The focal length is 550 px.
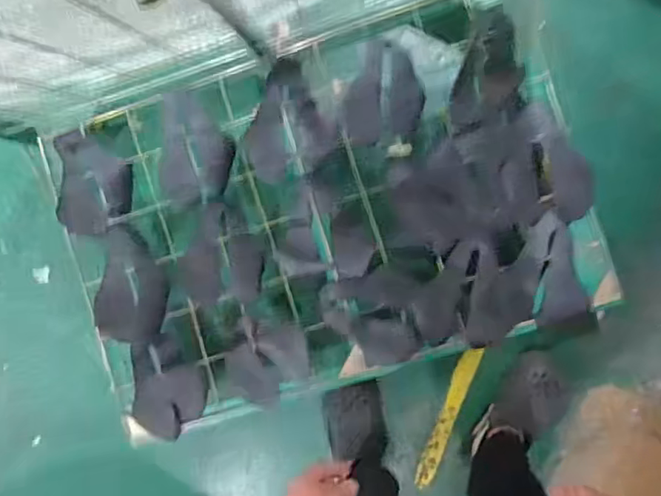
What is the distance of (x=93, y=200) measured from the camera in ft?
3.661

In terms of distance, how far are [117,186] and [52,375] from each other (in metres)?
1.342

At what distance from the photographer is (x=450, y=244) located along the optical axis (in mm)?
1069

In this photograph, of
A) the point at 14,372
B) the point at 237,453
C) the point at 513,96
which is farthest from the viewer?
the point at 14,372

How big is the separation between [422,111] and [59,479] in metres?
1.995

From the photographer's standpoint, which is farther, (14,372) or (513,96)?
(14,372)

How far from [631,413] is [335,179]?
0.812 m

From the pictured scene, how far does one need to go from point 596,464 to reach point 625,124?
750mm

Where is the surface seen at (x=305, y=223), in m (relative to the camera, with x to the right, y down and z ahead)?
(-0.049, -0.048, 1.076)

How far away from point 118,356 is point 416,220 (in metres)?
0.658

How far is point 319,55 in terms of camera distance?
3.409 ft

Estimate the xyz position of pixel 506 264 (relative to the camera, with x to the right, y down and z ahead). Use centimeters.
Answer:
(34.0, 3.1, 105.7)

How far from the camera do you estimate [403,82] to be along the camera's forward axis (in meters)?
1.068

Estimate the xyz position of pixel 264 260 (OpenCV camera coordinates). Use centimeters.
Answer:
(-13.5, 2.4, 113.3)

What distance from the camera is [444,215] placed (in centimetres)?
106.9

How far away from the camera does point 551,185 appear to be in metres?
1.030

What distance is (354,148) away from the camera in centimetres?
106.6

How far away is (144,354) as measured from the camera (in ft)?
3.664

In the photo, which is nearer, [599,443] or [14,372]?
[599,443]

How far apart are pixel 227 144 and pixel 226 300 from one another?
317 millimetres

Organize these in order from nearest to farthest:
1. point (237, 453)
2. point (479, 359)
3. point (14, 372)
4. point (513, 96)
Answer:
point (513, 96)
point (479, 359)
point (237, 453)
point (14, 372)

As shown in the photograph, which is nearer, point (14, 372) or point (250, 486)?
point (250, 486)

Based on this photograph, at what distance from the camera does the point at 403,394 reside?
1.236m
